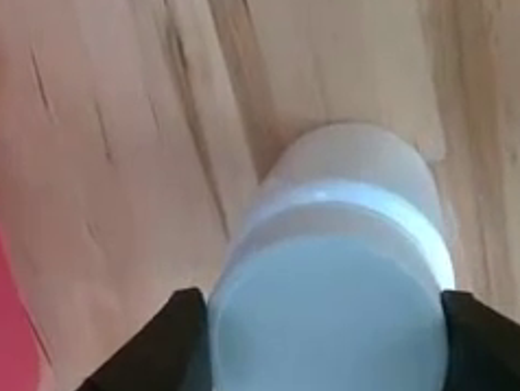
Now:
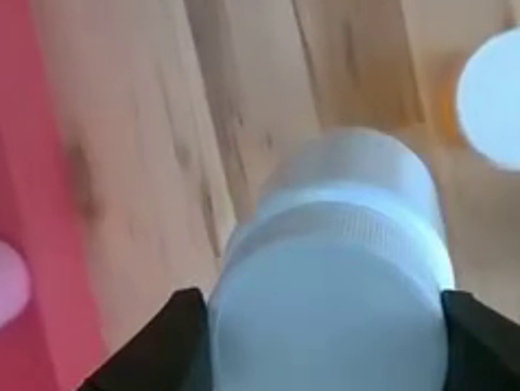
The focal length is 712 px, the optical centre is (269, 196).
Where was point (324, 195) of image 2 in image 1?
moved
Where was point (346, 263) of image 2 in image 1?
moved
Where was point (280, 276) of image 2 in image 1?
moved
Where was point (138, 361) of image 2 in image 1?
on the gripper
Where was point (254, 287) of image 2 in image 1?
moved
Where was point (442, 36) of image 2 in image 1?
out of view
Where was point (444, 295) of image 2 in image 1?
on the gripper
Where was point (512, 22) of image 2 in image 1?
out of view
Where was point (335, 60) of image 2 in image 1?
out of view
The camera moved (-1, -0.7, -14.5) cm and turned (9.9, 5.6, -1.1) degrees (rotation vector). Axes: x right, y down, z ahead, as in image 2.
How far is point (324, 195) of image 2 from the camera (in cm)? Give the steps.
Same point in image 1: it moved, so can't triangulate
Estimated depth ≈ 11.2 cm
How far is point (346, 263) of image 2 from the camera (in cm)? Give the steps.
Same point in image 1: it moved, so can't triangulate
Estimated depth ≈ 9.6 cm
